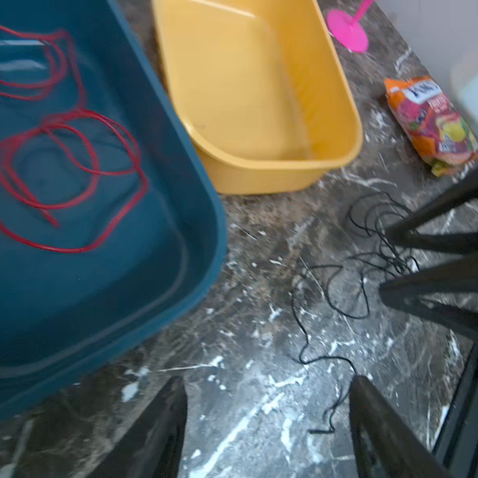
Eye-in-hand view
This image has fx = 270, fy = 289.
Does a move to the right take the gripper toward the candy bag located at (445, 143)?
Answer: Yes
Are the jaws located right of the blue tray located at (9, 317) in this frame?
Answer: Yes
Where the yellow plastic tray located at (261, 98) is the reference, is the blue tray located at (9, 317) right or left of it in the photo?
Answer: Left
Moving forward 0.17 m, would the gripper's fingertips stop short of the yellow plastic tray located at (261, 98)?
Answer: Yes
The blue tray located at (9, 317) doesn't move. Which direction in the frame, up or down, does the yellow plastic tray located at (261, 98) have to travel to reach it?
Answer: Down
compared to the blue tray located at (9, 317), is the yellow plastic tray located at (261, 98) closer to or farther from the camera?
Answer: Farther
